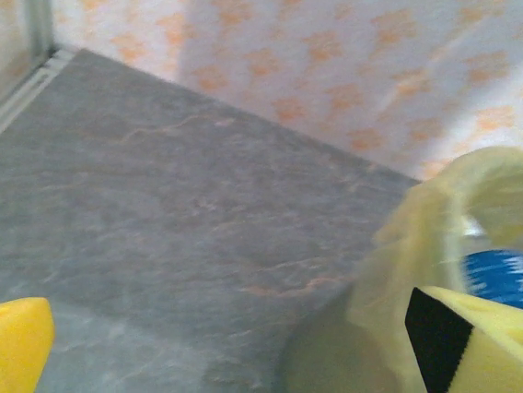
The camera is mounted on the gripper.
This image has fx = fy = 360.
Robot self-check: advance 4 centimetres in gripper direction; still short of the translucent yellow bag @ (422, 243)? yep
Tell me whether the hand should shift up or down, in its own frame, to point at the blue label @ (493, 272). down
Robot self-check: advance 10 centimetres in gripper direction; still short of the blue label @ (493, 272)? nope
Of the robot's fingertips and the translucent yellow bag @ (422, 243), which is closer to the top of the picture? the translucent yellow bag @ (422, 243)
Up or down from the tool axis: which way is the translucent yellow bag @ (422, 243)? down
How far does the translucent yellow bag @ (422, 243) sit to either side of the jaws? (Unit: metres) 0.108 metres to the right
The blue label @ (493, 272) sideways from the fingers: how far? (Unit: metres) 0.142 metres to the right
